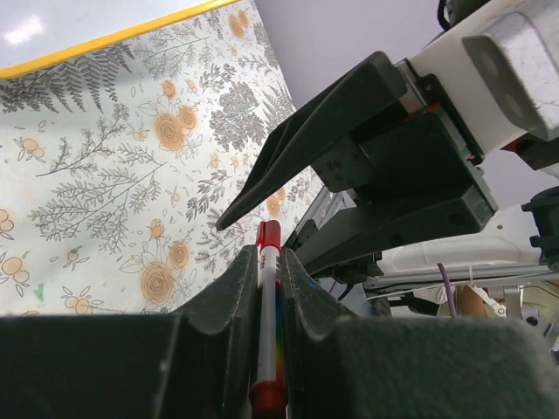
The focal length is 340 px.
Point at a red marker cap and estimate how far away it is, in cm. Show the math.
Pixel: (268, 236)
Opposite edges: (257, 235), (279, 235)
Size in the image = 279 - 257 = 22 px
Real size ≈ 1.3 cm
Distance from the camera = focal length × real size / size in the image = 340 × 1.3 / 22 = 20.1 cm
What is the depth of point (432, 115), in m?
0.148
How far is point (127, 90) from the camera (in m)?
0.355
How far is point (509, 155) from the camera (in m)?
0.653
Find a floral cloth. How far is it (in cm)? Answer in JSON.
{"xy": [133, 140], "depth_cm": 35.0}
